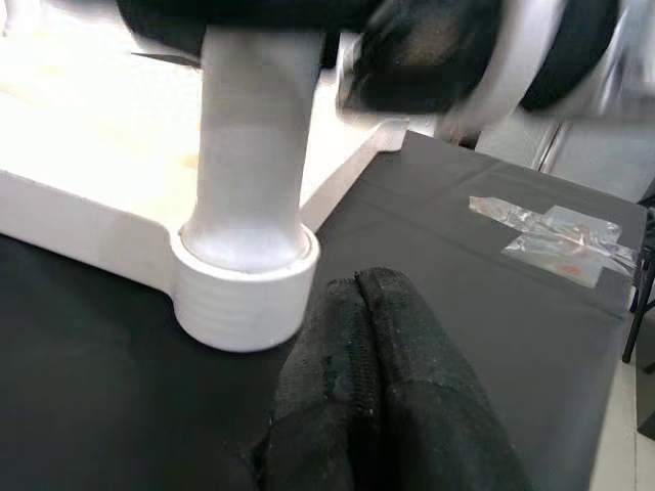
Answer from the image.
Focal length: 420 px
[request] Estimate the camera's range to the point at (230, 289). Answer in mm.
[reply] The point at (230, 289) sits about 163 mm away.
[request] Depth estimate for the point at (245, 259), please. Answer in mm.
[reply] Close to 165 mm.
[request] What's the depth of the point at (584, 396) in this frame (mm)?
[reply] Estimated at 192 mm.
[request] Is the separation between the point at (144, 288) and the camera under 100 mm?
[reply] no
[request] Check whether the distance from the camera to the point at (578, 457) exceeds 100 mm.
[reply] yes
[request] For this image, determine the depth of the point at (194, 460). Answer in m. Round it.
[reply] It's roughly 0.14 m from the lens.
